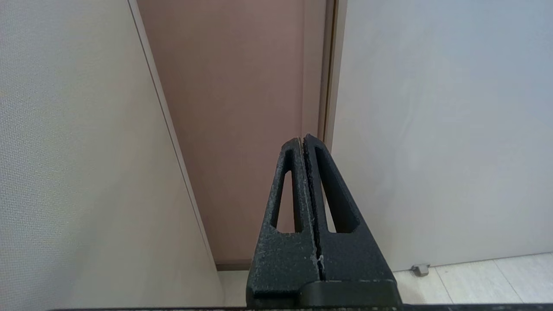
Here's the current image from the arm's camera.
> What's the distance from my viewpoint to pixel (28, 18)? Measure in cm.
around 21.1cm
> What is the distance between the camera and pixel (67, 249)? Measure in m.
around 0.232m
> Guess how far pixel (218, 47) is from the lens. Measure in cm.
around 49.4cm
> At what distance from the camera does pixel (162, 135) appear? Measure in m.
around 0.447m
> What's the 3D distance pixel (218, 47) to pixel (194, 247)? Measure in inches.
around 15.4in
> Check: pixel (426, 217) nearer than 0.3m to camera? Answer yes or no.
no
